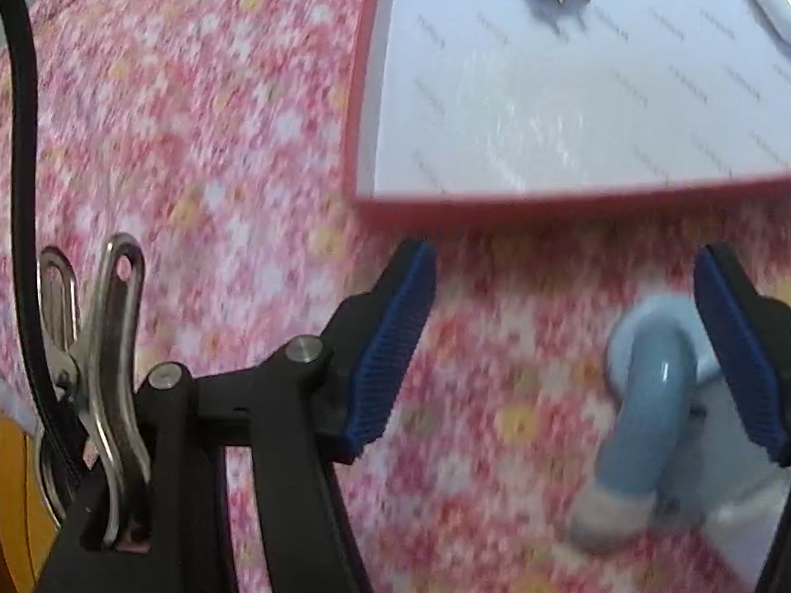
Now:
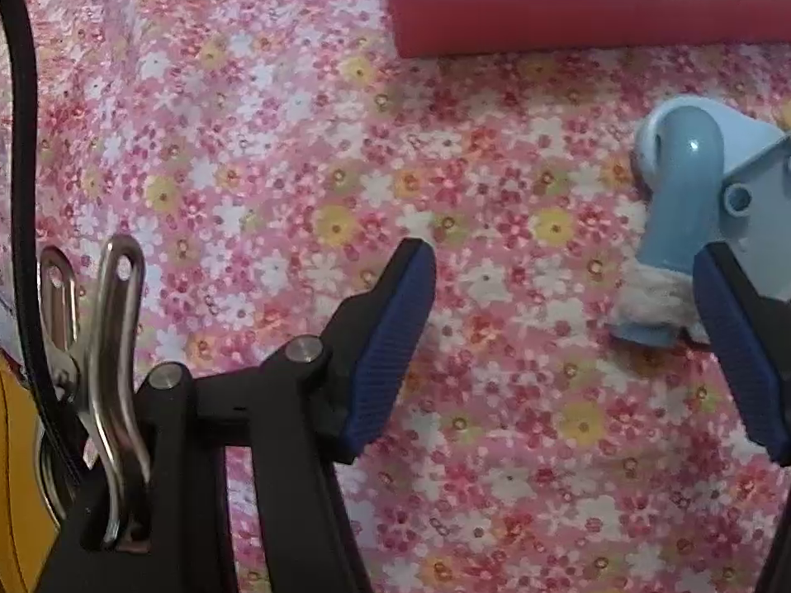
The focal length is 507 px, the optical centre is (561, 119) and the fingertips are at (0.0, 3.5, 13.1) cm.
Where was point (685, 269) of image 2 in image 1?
[637, 495]
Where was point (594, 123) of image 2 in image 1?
[568, 316]
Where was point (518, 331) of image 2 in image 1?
[481, 518]
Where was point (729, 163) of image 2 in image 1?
[702, 376]
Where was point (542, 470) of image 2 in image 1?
out of view
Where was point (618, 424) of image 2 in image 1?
out of view
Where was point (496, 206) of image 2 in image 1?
[463, 404]
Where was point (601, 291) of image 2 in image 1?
[560, 489]
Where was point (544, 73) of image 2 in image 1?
[519, 255]
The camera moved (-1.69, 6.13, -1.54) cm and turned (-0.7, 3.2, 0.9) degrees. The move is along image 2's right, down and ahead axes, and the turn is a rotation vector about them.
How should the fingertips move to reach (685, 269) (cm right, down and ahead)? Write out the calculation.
In image 1: (637, 495)
Lens distortion: too large to triangulate
Depth by eye: about 12.6 cm
Right of the camera: about 3.3 cm
Down from the camera: about 3.9 cm
Offset = (right, down, depth) - fingertips = (3.3, 3.9, 12.6) - (0.0, 3.5, 13.1) = (3.3, 0.4, -0.5) cm
Between the fingers? maybe
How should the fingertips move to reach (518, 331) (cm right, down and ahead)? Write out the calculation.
In image 1: (481, 518)
Lens distortion: too large to triangulate
Depth by eye: about 13.4 cm
Right of the camera: about -1.2 cm
Down from the camera: about 6.0 cm
Offset = (right, down, depth) - fingertips = (-1.2, 6.0, 13.4) - (0.0, 3.5, 13.1) = (-1.2, 2.5, 0.3) cm
Between the fingers? no
